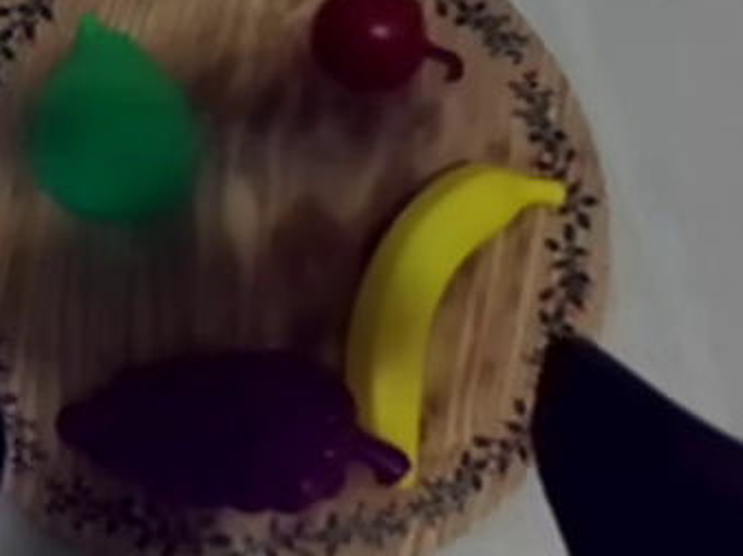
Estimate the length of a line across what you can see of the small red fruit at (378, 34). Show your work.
True span ≈ 4.9 cm
Edge pixels: (311, 50), (425, 24)
Span in the image = √((425 − 311)² + (50 − 24)²) = 117 px
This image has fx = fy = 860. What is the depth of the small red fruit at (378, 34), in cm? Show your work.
Depth = focal length × true span / span in the image = 860 × 4.9 / 117 = 36.0 cm
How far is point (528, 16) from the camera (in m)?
0.389
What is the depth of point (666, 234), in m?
0.383
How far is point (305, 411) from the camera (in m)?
0.293
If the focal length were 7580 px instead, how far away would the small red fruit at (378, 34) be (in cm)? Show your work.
Depth = focal length × true span / span in the image = 7580 × 4.9 / 117 = 317.5 cm
